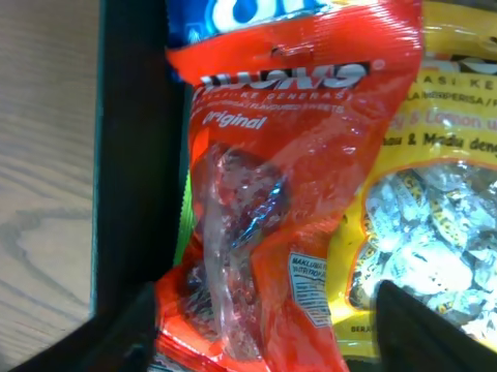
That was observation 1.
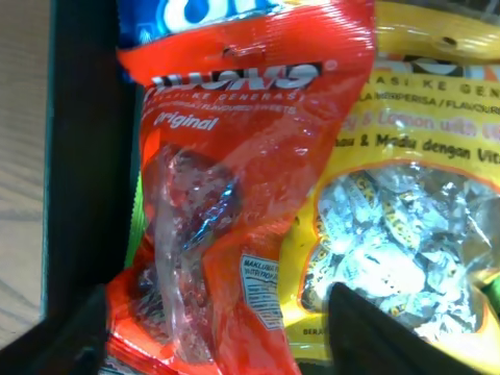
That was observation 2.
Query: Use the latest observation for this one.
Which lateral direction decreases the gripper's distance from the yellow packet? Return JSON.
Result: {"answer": "right"}
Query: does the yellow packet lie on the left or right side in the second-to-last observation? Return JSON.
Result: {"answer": "right"}
